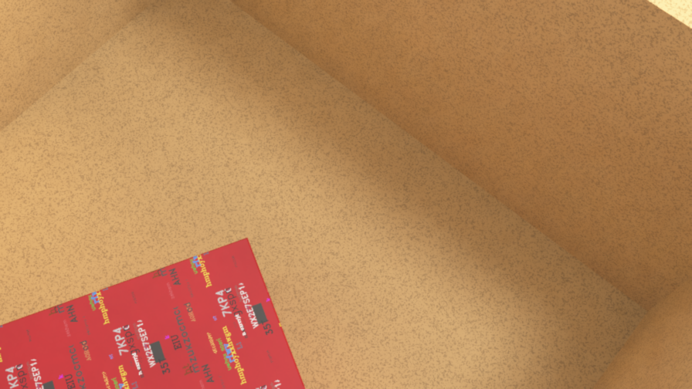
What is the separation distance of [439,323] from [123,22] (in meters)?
0.288

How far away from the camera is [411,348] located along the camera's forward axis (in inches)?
19.31

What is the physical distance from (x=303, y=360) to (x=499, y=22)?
21.7 centimetres

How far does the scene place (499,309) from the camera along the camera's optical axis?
502 millimetres

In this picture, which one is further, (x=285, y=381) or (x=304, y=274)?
(x=304, y=274)

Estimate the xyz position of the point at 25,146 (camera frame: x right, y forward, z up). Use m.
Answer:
(-0.201, 0.534, 0.030)

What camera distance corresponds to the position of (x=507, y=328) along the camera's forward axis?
498 millimetres

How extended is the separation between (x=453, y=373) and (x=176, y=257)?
0.177m

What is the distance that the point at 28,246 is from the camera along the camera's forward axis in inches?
19.95

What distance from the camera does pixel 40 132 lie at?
1.767 feet

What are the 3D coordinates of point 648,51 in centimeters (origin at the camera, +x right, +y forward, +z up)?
(12.4, 35.0, 5.9)

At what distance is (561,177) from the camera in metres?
0.463

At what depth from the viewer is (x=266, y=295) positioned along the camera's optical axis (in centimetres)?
43.4

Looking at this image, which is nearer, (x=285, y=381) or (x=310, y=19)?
(x=285, y=381)

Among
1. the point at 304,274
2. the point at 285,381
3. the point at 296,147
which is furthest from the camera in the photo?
the point at 296,147

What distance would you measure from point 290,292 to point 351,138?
0.110m

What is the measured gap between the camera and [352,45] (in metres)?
0.515

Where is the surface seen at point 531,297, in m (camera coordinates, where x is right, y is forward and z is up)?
(0.111, 0.506, -0.061)

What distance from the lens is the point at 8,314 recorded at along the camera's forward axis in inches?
19.27

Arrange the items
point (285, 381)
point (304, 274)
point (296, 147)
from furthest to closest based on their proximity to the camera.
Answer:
point (296, 147) > point (304, 274) > point (285, 381)

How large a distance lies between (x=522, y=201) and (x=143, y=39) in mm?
271

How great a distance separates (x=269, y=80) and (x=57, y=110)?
0.137m
